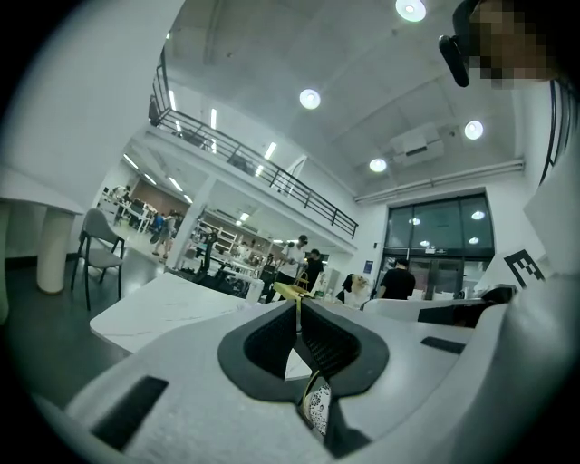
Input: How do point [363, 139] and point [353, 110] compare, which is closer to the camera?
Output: point [353, 110]
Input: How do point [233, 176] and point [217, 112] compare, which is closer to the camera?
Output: point [233, 176]
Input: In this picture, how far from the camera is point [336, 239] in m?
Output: 4.84 m
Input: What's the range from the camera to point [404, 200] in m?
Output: 4.22 m
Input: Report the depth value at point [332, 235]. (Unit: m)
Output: 4.73 m
